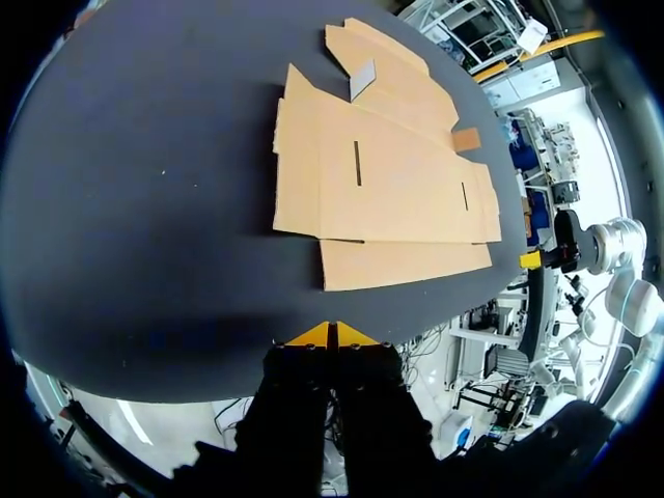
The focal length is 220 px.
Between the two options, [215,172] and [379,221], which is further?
[379,221]

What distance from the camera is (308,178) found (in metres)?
0.15

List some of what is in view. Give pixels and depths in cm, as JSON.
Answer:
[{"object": "flat box", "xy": [384, 187], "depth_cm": 19.1}]

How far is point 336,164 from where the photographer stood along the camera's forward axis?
169 millimetres

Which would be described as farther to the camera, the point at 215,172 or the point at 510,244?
the point at 510,244

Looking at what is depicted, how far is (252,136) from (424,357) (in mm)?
1622

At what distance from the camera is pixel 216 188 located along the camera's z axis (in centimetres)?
12.5

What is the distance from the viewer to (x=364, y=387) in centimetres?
6.2

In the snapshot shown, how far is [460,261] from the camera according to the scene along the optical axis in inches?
9.31

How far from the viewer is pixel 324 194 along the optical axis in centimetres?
16.0

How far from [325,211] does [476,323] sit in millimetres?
1956

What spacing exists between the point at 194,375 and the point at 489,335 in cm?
165.9

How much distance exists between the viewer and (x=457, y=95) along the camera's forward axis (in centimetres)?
34.3

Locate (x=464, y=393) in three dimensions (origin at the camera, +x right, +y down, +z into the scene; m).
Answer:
(1.298, 1.499, 1.502)

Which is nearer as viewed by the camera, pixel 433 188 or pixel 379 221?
pixel 379 221

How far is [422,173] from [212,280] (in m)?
0.23

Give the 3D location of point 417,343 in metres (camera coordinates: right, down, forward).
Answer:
(0.544, 0.655, 1.244)

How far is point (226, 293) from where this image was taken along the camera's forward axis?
0.404 ft
